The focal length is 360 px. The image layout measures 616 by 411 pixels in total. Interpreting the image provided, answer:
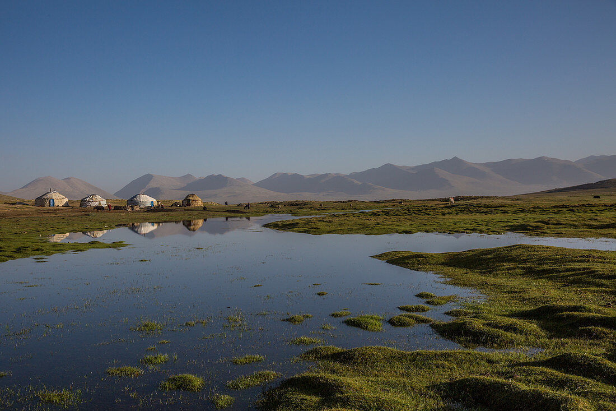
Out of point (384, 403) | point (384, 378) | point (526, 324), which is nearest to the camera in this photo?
point (384, 403)

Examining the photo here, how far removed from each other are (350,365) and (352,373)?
673 mm

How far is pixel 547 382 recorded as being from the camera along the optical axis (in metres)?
11.0

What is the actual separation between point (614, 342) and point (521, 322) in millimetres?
3577

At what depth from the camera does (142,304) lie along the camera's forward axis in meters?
23.7

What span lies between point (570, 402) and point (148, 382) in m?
13.6

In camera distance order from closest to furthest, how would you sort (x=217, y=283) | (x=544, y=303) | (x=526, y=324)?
(x=526, y=324)
(x=544, y=303)
(x=217, y=283)

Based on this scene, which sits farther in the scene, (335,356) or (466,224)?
(466,224)

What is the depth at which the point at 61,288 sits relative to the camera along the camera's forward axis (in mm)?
27969

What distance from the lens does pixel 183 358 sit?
1540cm

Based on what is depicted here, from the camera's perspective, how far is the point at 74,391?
42.4 feet

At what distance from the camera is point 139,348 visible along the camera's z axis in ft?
54.4

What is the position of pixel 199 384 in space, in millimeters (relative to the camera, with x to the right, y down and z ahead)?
(-3997, 6576, 13070)

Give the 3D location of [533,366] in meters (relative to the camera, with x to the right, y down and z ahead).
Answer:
(7.75, 5.54, 12.24)

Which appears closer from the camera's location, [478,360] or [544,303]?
[478,360]

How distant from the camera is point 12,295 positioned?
1027 inches

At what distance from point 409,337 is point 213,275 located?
20944mm

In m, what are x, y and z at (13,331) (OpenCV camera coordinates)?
(-15.63, 6.66, 18.92)

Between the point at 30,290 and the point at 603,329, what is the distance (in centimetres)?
3603

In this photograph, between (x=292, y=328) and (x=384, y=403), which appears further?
(x=292, y=328)

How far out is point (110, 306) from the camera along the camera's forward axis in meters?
23.2

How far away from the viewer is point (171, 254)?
45.2m

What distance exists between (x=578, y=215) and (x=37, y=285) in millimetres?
91521
